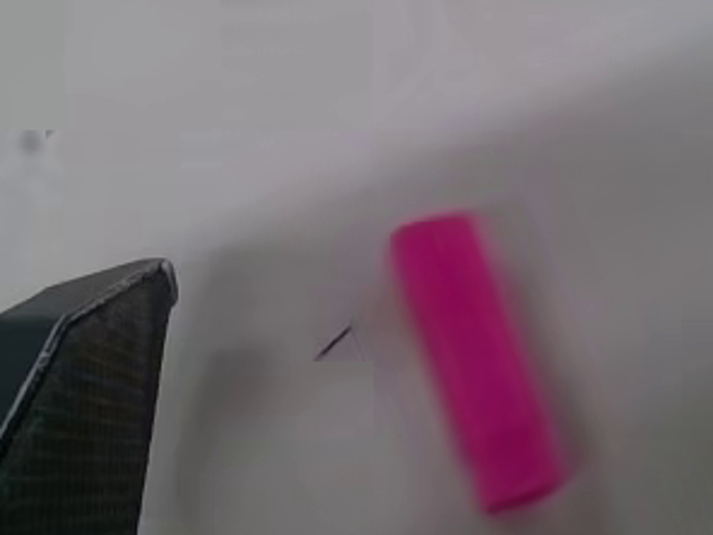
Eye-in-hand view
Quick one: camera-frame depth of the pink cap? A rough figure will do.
The depth is 109 mm.
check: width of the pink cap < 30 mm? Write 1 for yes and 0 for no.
1
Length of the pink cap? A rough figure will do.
Estimated 36 mm.
